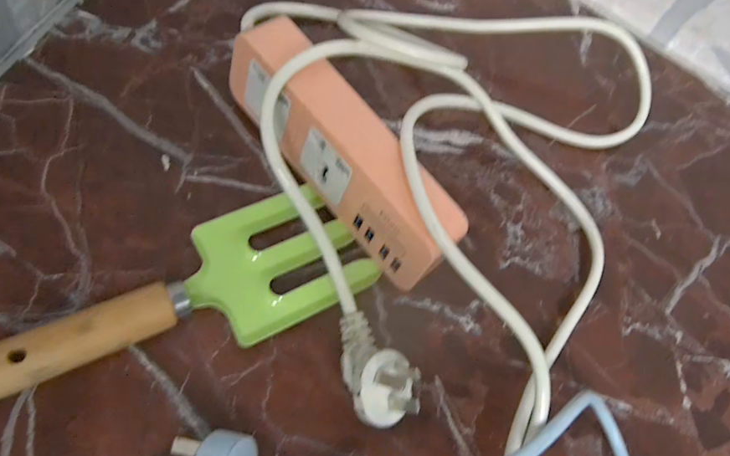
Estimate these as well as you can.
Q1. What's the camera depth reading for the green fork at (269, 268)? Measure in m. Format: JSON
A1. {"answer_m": 0.312}

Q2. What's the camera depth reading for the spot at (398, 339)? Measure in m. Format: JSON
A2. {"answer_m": 0.317}

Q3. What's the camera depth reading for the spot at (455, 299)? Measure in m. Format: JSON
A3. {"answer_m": 0.332}

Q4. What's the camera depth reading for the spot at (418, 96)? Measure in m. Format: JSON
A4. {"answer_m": 0.383}

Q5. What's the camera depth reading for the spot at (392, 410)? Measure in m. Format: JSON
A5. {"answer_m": 0.275}

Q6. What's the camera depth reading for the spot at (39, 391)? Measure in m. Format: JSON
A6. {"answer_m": 0.276}

